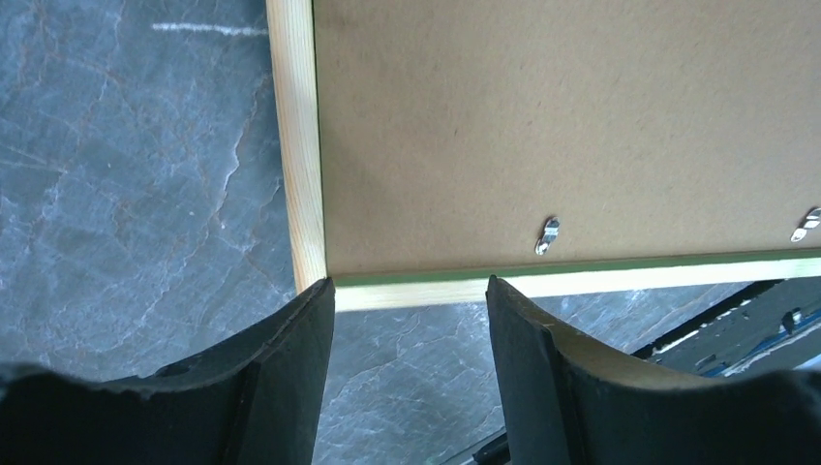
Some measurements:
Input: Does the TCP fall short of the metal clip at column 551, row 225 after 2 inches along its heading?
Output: yep
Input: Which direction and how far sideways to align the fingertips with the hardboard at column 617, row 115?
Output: 4.0 inches to the right
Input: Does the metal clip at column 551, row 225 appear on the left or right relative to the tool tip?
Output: right
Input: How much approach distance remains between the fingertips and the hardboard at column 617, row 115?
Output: 3.8 inches
